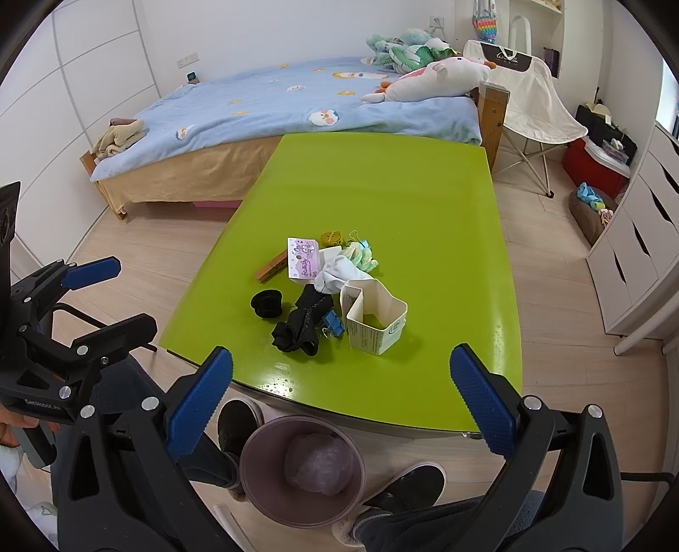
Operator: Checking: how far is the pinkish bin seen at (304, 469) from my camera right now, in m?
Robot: 0.462 metres
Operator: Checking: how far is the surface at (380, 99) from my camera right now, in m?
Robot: 0.594 metres
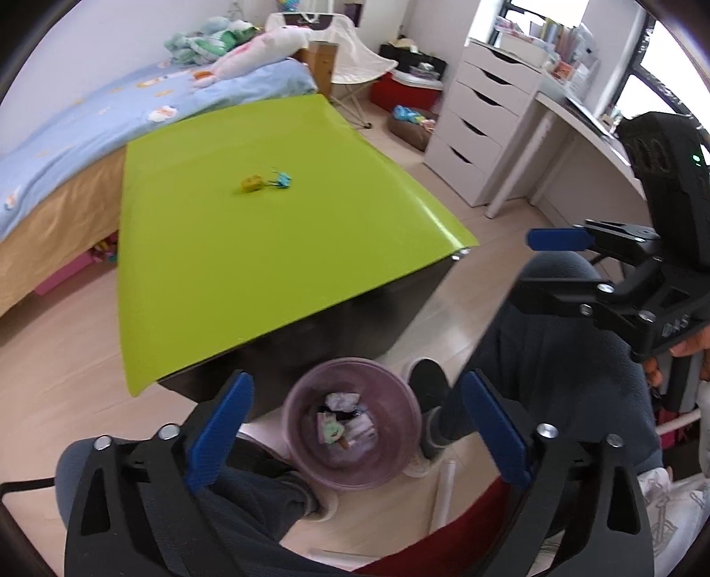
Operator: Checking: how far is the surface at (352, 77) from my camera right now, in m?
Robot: 0.983 metres
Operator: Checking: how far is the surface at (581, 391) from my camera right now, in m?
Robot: 0.167 metres
